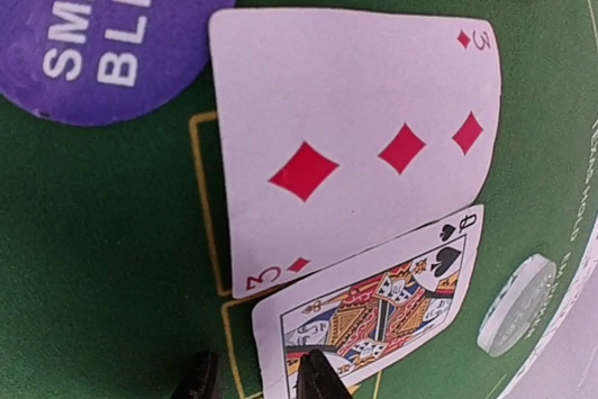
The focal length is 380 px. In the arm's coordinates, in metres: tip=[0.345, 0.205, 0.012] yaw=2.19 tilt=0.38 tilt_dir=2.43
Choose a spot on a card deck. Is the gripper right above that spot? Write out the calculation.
Card deck: at (372, 307)
Spot straight below the gripper: (255, 359)
Gap right in the image ≈ 0.038 m
Gap up in the image ≈ 0.005 m
Image right, in the arm's axes = (cos(yaw), sin(yaw)) = (cos(2.19), sin(2.19)) = (-0.580, 0.814)
Image up, in the arm's axes = (-sin(yaw), cos(yaw)) = (-0.814, -0.580)
Move = gap right * image right + gap up * image up = 0.038 * (-0.580, 0.814) + 0.005 * (-0.814, -0.580) = (-0.026, 0.028) m
Target = tip + move = (0.345, 0.205) + (-0.026, 0.028) = (0.319, 0.233) m
Distance to move = sqrt((-0.026)^2 + 0.028^2) = 0.038 m
Lined up (within 0.02 m)? 0.038 >= 0.02, so no
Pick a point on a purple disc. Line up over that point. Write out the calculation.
Purple disc: at (88, 0)
Spot straight below the gripper: (255, 359)
Gap right in the image ≈ -0.028 m
Gap up in the image ≈ 0.089 m
Image right, in the arm's axes = (cos(yaw), sin(yaw)) = (cos(2.19), sin(2.19)) = (-0.580, 0.814)
Image up, in the arm's axes = (-sin(yaw), cos(yaw)) = (-0.814, -0.580)
Move = gap right * image right + gap up * image up = -0.028 * (-0.580, 0.814) + 0.089 * (-0.814, -0.580) = (-0.056, -0.074) m
Target = tip + move = (0.345, 0.205) + (-0.056, -0.074) = (0.289, 0.131) m
Distance to move = sqrt((-0.056)^2 + (-0.074)^2) = 0.093 m
Lined up before the move (within 0.02 m)? 0.093 >= 0.02, so no
